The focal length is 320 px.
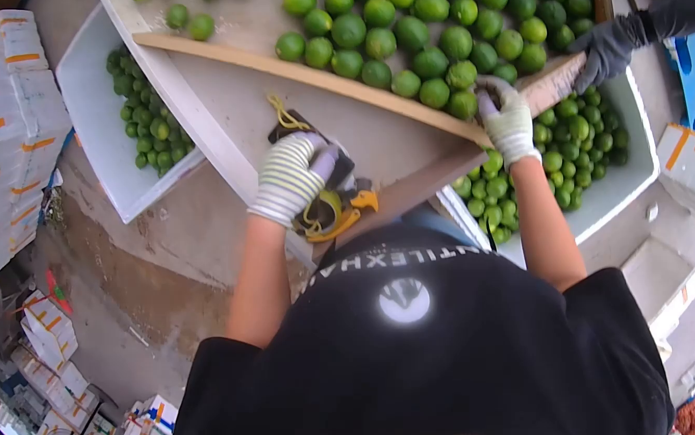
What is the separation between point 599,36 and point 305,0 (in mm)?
514

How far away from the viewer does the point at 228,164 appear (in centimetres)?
54.2

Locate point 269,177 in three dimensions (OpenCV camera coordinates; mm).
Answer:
(-100, -49, 396)

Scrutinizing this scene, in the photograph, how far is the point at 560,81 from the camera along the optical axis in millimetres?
422

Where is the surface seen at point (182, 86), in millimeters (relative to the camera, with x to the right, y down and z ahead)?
(-325, -239, 516)

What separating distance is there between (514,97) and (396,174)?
0.926 feet

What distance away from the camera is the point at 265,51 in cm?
47.7

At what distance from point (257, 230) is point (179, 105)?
297 mm

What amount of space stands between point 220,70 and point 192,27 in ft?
0.34

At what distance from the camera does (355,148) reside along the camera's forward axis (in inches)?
23.17

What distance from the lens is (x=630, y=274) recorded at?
1351 millimetres

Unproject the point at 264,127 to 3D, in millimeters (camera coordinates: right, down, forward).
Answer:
(-158, -164, 567)

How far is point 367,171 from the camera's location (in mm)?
609

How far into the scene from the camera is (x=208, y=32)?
0.45 metres

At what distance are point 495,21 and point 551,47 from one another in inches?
5.65

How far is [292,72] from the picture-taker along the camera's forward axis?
18.51 inches

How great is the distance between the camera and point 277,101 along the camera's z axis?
0.53 meters
